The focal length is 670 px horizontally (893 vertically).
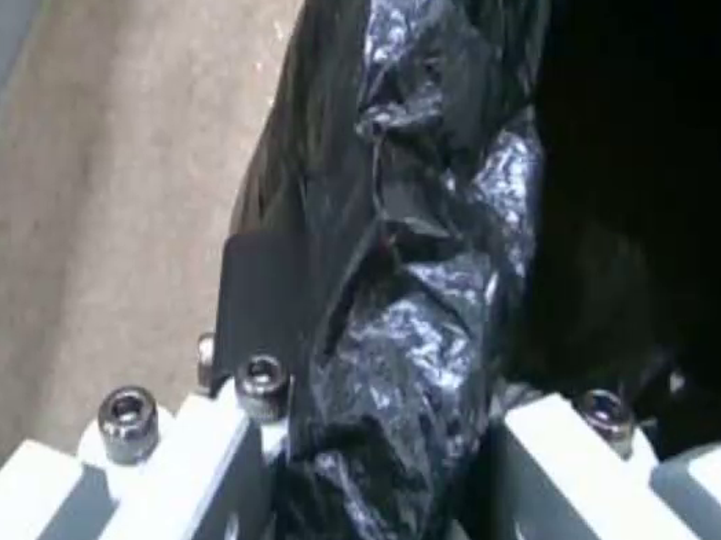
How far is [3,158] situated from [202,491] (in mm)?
514

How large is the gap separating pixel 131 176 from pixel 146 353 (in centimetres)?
10.7

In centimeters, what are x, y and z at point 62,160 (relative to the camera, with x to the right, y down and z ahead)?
(-23.6, -6.5, 50.3)

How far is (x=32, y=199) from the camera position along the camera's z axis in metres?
0.50

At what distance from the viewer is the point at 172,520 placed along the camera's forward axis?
74mm

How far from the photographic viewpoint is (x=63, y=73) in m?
0.52

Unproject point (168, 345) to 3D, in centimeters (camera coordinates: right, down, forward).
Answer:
(-13.4, 4.0, 45.8)

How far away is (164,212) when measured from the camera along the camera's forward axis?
0.48 m

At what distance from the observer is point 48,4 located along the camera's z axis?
54.3 centimetres

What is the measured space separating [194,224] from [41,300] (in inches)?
4.82

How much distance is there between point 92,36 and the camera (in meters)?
0.53

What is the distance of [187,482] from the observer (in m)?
0.08

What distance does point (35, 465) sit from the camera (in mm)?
82

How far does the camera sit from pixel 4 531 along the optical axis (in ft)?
0.24

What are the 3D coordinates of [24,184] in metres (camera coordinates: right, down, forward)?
(-0.266, -0.050, 0.500)
